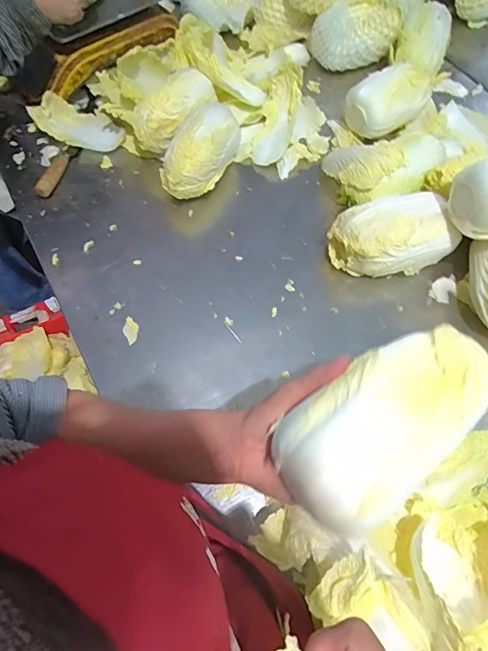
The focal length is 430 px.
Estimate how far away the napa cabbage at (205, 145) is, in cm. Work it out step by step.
Endpoints: (229, 108), (169, 194)
True span ≈ 17.3 cm
Apparent span = √((229 - 169)² + (194 - 108)²) = 105 px
Distance from the camera = focal length × true span / apparent span = 430 × 17.3 / 105 = 70.8 cm
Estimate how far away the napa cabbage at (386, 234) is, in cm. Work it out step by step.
Endpoints: (327, 254), (460, 232)
True span ≈ 20.1 cm
Apparent span = √((460 - 327)² + (254 - 232)²) = 135 px
Distance from the camera = focal length × true span / apparent span = 430 × 20.1 / 135 = 64.0 cm
